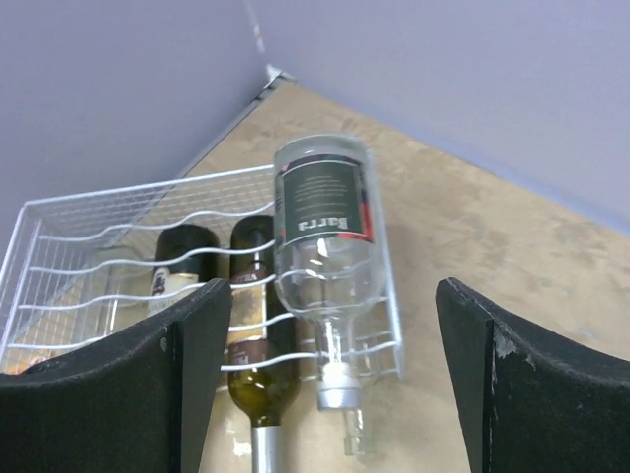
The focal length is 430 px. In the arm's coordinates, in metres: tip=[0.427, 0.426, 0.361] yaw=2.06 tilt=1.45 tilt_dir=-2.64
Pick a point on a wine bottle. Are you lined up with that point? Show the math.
Wine bottle: pixel (261, 386)
Where the gripper would land, going straight down: (373, 431)
Error right in the picture ≈ -0.104 m
Error up in the picture ≈ 0.035 m
Picture right, in the arm's axes = (cos(yaw), sin(yaw)) = (cos(2.06), sin(2.06)) = (-0.470, 0.883)
Picture up, in the arm's axes = (-sin(yaw), cos(yaw)) = (-0.883, -0.470)
Move = error right * picture right + error up * picture up = -0.104 * (-0.470, 0.883) + 0.035 * (-0.883, -0.470) = (0.018, -0.108) m
Target = tip + move = (0.427, 0.426) + (0.018, -0.108) = (0.445, 0.318) m
Distance to move = sqrt(0.018^2 + (-0.108)^2) = 0.109 m
Lined up (within 0.02 m)? 0.109 >= 0.02, so no
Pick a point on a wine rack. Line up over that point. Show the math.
Wine rack: pixel (43, 324)
Where the gripper would land, going straight down: (373, 431)
Error right in the picture ≈ -0.346 m
Error up in the picture ≈ 0.101 m
Picture right, in the arm's axes = (cos(yaw), sin(yaw)) = (cos(2.06), sin(2.06)) = (-0.470, 0.883)
Picture up, in the arm's axes = (-sin(yaw), cos(yaw)) = (-0.883, -0.470)
Move = error right * picture right + error up * picture up = -0.346 * (-0.470, 0.883) + 0.101 * (-0.883, -0.470) = (0.073, -0.353) m
Target = tip + move = (0.427, 0.426) + (0.073, -0.353) = (0.500, 0.073) m
Distance to move = sqrt(0.073^2 + (-0.353)^2) = 0.360 m
Lined up before moving (within 0.02 m)? 0.360 >= 0.02, so no
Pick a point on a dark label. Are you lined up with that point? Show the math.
Dark label: pixel (319, 183)
Where the gripper would land, going straight down: (373, 431)
Error right in the picture ≈ -0.028 m
Error up in the picture ≈ 0.162 m
Picture right, in the arm's axes = (cos(yaw), sin(yaw)) = (cos(2.06), sin(2.06)) = (-0.470, 0.883)
Picture up, in the arm's axes = (-sin(yaw), cos(yaw)) = (-0.883, -0.470)
Move = error right * picture right + error up * picture up = -0.028 * (-0.470, 0.883) + 0.162 * (-0.883, -0.470) = (-0.130, -0.101) m
Target = tip + move = (0.427, 0.426) + (-0.130, -0.101) = (0.297, 0.325) m
Distance to move = sqrt((-0.130)^2 + (-0.101)^2) = 0.165 m
Lined up (within 0.02 m)? 0.165 >= 0.02, so no
